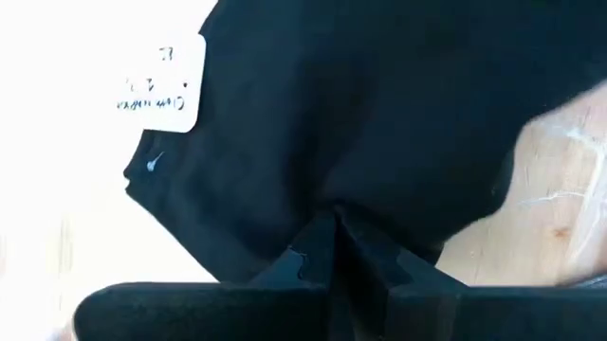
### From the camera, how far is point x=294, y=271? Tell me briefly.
Maybe 6.3 centimeters.

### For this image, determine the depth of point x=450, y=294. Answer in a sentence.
It's 3.8 centimeters away.

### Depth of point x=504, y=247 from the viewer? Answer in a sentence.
That's 8.1 centimeters.

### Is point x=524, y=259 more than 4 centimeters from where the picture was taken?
Yes.

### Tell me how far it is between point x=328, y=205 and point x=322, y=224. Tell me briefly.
Around 1.5 centimeters, point to point.

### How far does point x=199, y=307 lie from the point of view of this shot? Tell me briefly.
Somewhere near 3.4 centimeters.

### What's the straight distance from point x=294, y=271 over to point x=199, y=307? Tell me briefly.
~3.1 centimeters

